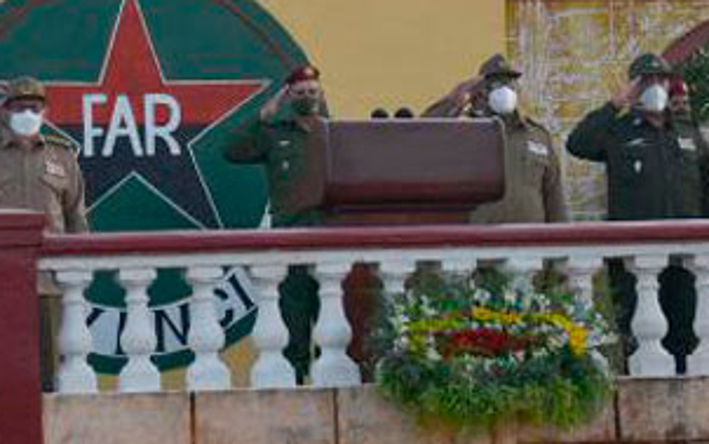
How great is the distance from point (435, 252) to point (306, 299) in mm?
1039

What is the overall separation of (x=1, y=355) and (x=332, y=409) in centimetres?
121

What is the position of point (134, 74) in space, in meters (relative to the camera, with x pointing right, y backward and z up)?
(-1.20, -11.45, 0.81)

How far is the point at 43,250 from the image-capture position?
24.0ft

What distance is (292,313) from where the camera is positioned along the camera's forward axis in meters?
8.65

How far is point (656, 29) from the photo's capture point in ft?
41.1

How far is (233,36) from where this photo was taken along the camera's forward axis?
11.7 meters

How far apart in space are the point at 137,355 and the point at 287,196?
1611mm

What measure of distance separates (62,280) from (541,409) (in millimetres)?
1753

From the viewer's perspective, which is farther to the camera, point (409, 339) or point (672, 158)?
point (672, 158)

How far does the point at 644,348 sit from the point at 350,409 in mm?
1134

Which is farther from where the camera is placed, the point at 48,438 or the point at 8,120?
the point at 8,120

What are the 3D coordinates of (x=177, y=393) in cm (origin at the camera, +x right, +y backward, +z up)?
(-63, -743, -61)

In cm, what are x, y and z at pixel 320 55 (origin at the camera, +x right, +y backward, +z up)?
(-19, -1187, 94)

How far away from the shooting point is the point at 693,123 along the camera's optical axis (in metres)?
10.2

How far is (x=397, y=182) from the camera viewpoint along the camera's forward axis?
7.98 meters

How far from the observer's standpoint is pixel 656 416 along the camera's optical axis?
7.84 m

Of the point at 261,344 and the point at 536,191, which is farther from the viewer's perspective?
the point at 536,191

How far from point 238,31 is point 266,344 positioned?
4.47m

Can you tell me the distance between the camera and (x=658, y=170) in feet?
32.5

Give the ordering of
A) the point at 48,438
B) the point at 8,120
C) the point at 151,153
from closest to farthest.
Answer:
the point at 48,438 < the point at 8,120 < the point at 151,153

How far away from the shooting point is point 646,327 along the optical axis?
7.78 meters

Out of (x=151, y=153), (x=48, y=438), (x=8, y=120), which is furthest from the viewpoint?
(x=151, y=153)
